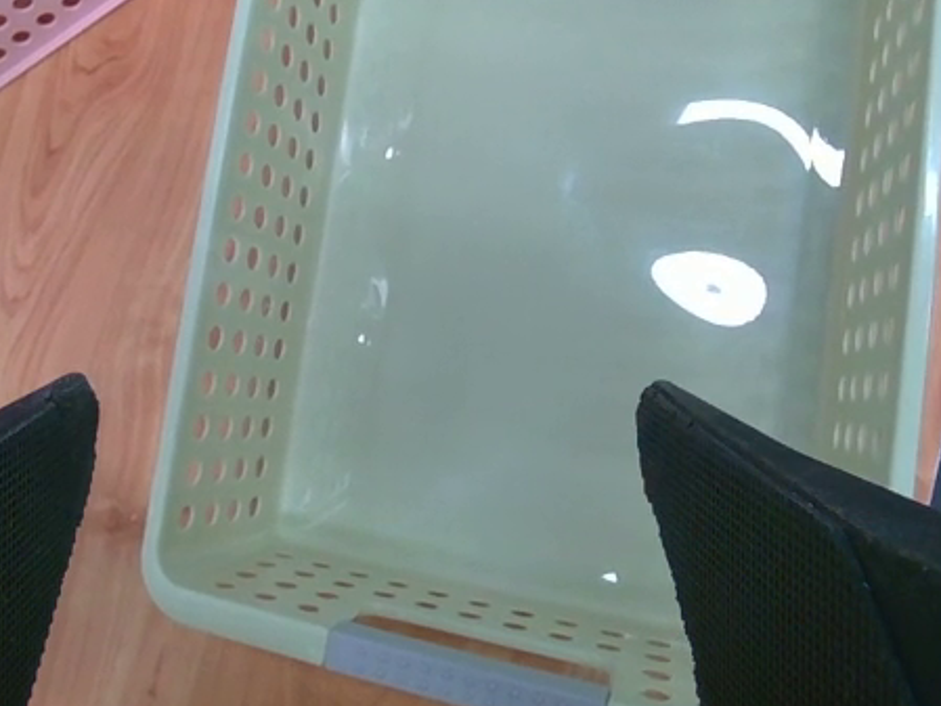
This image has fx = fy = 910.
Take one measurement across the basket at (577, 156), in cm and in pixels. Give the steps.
True size ≈ 20.9 cm
Edges: (213, 162), (932, 282)
Apparent size = √((932 − 213)² + (282 − 162)²) = 729 px
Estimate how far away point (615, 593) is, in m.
0.32
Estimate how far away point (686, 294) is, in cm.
32.2
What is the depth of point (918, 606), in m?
0.07
